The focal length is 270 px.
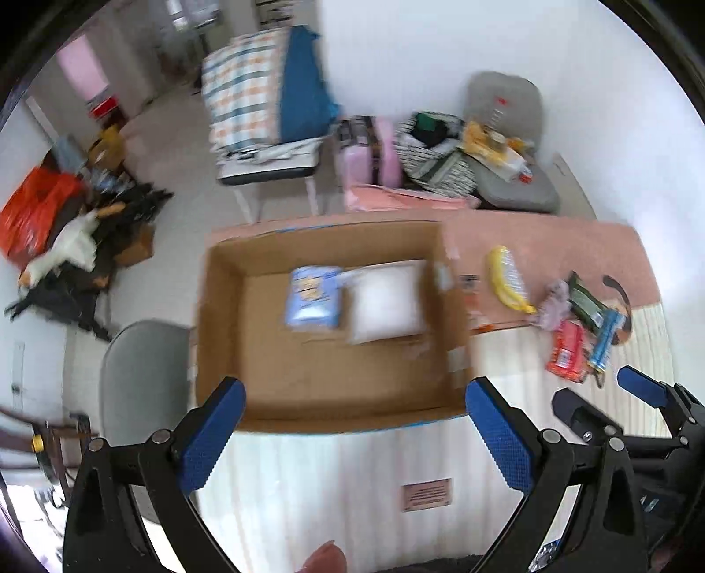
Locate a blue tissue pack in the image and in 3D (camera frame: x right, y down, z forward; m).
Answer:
[313,295], at (-0.063, -0.003, 0.410)

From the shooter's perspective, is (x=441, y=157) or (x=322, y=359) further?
(x=441, y=157)

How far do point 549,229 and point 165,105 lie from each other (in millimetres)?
4287

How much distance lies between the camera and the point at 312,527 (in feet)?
1.02

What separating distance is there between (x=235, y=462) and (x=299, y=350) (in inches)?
8.90

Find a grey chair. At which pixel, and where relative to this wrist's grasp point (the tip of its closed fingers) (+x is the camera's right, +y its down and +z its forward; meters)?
(146, 375), offset (-0.352, 0.096, 0.210)

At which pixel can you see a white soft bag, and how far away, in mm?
[386,302], 369 mm

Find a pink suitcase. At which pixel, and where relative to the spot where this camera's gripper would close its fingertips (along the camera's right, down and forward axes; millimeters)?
(375,150), offset (78, -581, 758)

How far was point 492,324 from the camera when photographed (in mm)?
417

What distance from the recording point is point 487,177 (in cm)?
89.7

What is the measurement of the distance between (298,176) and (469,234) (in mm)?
766

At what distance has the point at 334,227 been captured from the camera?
1.189ft

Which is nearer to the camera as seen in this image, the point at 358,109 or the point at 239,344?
the point at 239,344

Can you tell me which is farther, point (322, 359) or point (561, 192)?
point (561, 192)

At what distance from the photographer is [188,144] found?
1.77 meters

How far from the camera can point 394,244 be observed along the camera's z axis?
40.3cm

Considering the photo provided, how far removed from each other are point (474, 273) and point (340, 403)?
0.32 meters

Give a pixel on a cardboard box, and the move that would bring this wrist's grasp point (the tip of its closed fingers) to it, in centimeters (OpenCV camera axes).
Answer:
(229, 309), offset (-19.9, -1.7, 26.8)

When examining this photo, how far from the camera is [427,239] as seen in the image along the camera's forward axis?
39.4 centimetres

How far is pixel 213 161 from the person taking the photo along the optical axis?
1626 mm

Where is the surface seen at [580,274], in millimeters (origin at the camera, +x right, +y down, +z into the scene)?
(506, -52, 442)

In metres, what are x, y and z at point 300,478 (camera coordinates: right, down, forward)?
(-0.084, 0.280, 0.344)
